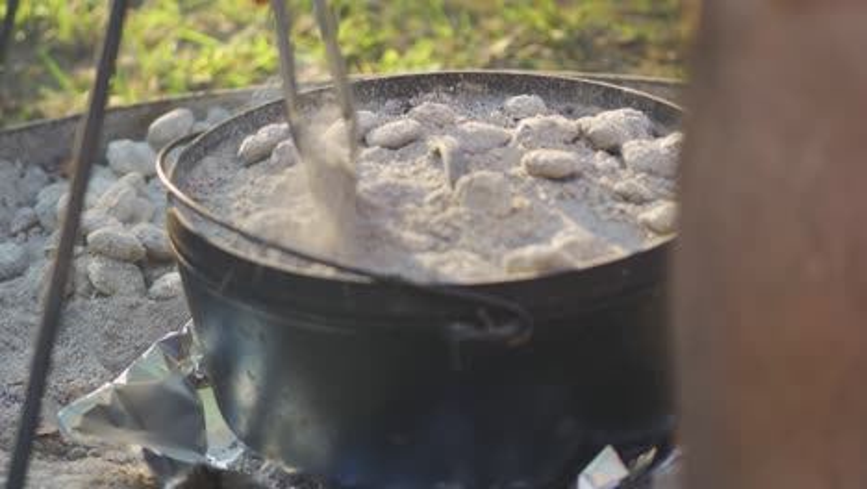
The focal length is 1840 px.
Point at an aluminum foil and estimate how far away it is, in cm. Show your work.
Location: (158, 408)
Edges: (63, 408), (219, 412)
Size in the image = √((219 − 63)² + (412 − 408)²) = 156 px
Physical size ≈ 10.0 cm
Distance = focal length × physical size / size in the image = 1840 × 10.0 / 156 = 117.9 cm
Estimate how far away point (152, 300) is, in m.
1.370
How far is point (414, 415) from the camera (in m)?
1.028
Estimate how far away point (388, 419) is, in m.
1.031
